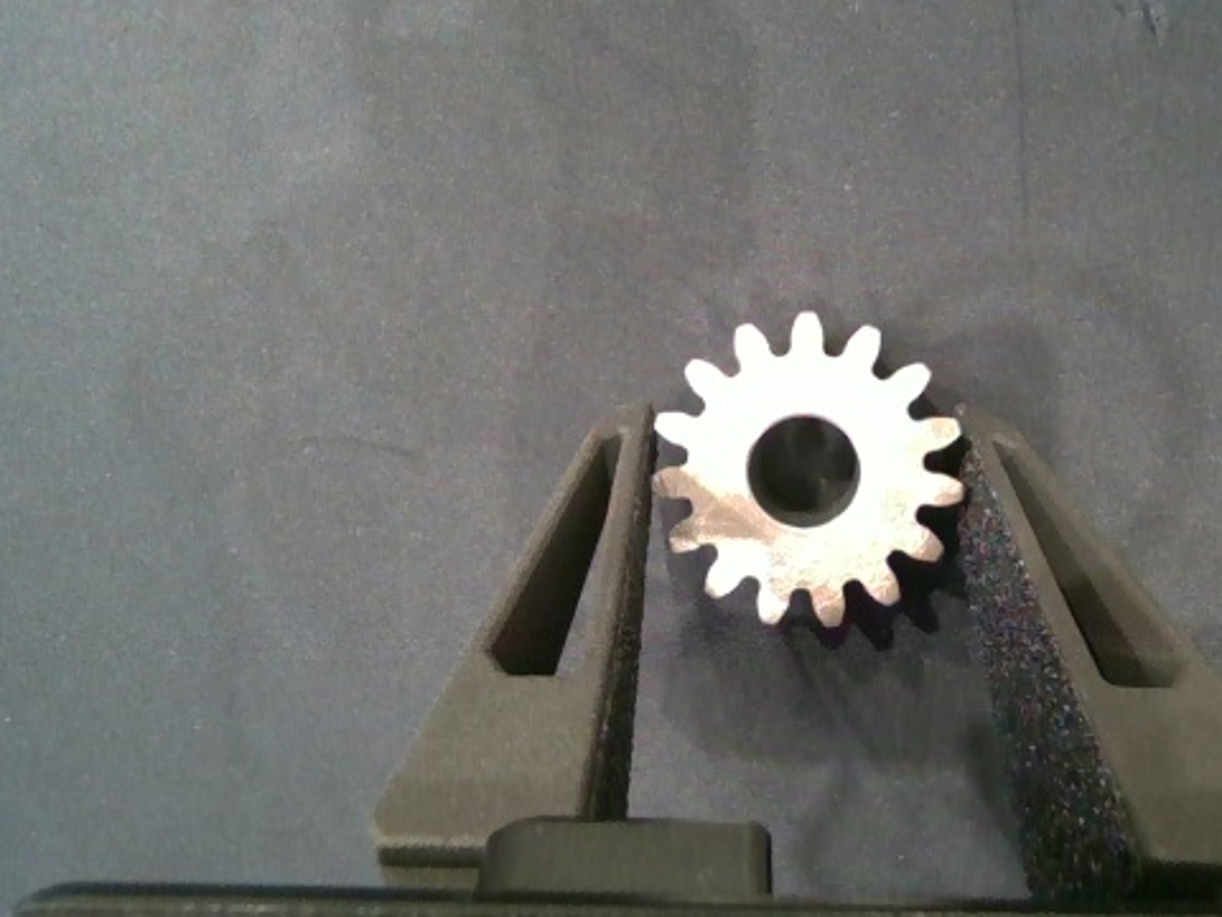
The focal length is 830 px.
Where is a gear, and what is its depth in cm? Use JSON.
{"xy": [808, 482], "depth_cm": 13.2}
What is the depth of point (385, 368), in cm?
14.2
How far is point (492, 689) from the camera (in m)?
0.074
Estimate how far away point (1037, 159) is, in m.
0.130
